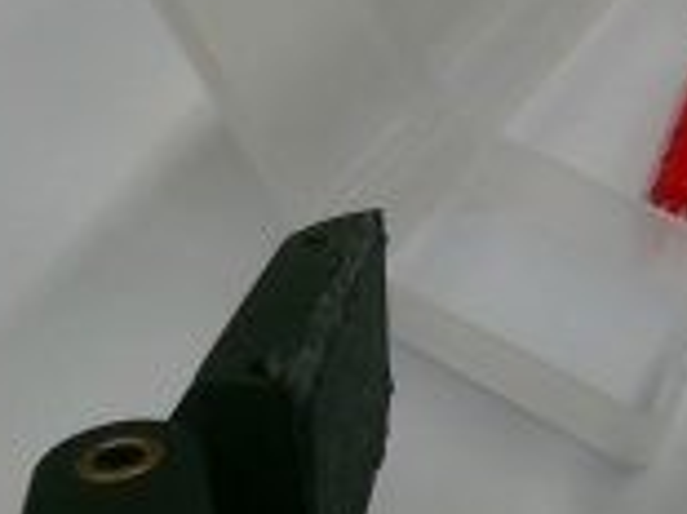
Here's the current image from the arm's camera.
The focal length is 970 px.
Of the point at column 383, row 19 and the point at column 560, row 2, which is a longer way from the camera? point at column 560, row 2
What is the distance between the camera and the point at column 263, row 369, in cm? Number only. 7.7
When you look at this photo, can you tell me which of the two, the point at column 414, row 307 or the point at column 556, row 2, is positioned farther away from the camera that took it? point at column 556, row 2
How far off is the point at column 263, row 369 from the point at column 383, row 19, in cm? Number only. 12.9
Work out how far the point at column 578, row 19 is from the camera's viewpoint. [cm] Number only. 24.3
